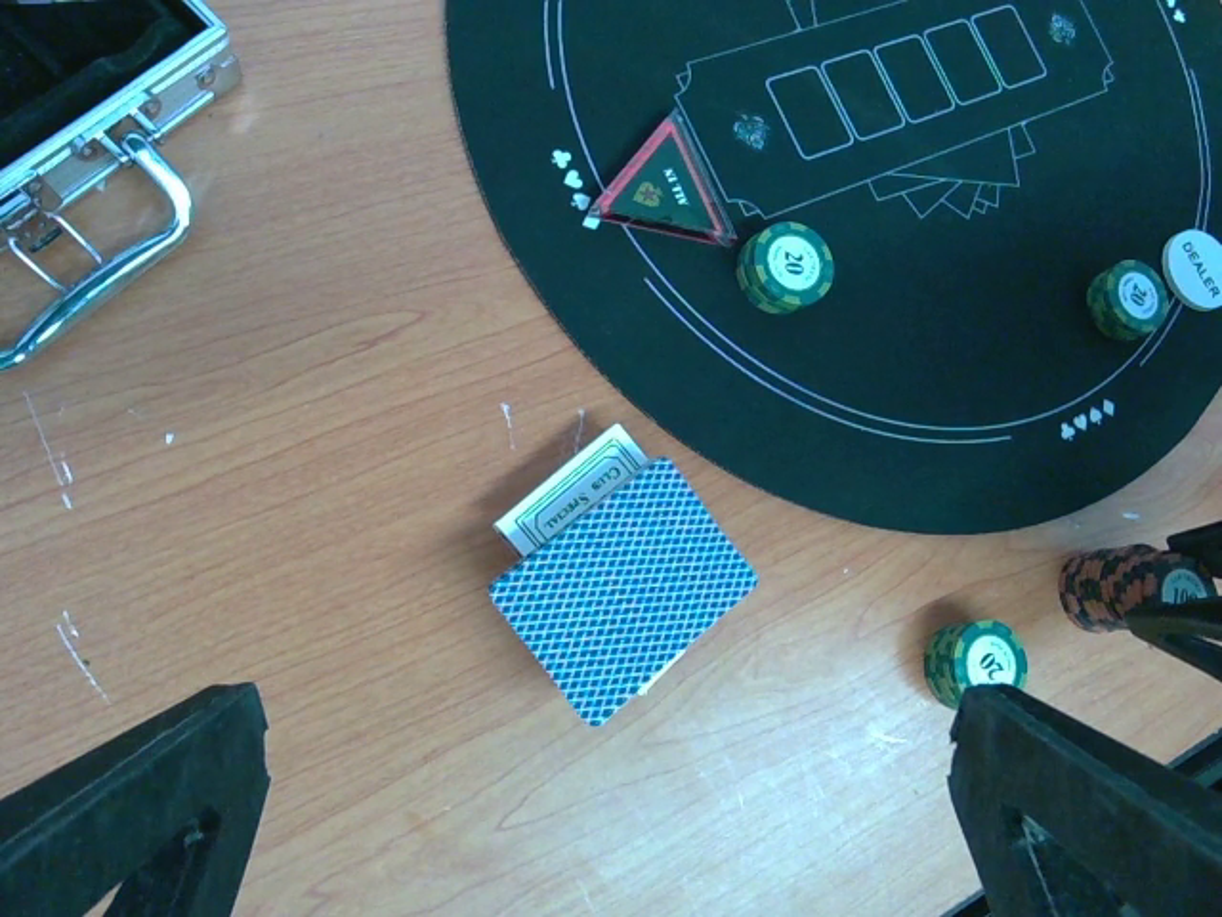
Can I get the width of the blue-backed deck near (627, 583)?
[a] 51 millimeters [b] 140 millimeters [c] 84 millimeters
c
From the camera, how far is the red triangle marker near (663, 188)?
[a] 345 millimeters [b] 625 millimeters [c] 1130 millimeters
a
closer to camera: the white dealer disc near (1194, 268) or the blue-backed deck near (627, 583)?
[a] the white dealer disc [b] the blue-backed deck
b
